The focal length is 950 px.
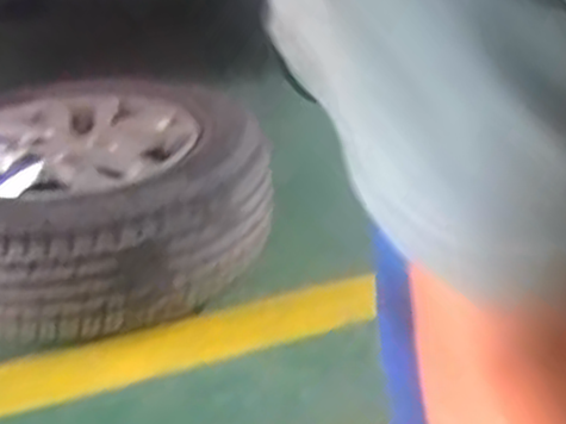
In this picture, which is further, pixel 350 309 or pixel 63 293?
pixel 350 309

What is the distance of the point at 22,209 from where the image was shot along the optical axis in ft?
3.95

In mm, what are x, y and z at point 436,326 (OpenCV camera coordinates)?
(52, 39, 322)

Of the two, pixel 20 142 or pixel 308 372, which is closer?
pixel 308 372

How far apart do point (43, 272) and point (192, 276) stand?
20.0 cm

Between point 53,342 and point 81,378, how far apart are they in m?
0.07

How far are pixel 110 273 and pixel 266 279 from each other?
0.25m

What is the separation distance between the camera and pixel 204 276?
1.28 meters

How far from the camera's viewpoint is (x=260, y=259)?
1.35 meters

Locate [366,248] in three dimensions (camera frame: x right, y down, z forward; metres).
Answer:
(0.123, 0.054, 1.413)

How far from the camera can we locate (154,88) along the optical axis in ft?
5.26

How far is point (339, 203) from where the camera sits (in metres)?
1.43

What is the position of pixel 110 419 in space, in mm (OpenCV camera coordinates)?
(-197, 237, 1080)

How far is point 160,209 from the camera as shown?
1.22m

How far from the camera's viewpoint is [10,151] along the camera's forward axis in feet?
4.54

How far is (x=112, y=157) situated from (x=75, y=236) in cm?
20.8

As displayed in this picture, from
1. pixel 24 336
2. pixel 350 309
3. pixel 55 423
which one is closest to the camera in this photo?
pixel 55 423

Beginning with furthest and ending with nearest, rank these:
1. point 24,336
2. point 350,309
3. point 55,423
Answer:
point 350,309
point 24,336
point 55,423

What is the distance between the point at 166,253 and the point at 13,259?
0.19 m

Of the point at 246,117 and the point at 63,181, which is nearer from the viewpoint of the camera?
the point at 63,181

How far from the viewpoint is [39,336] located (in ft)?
3.91

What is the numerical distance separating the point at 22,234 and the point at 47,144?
288 mm

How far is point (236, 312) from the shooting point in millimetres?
1309
